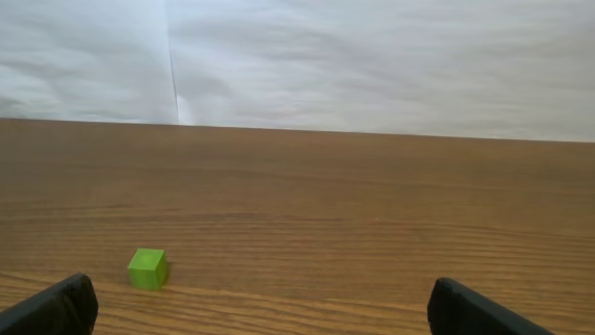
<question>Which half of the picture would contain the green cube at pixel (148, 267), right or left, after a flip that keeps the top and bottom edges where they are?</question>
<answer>Right</answer>
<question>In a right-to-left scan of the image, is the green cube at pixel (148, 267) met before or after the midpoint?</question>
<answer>After</answer>
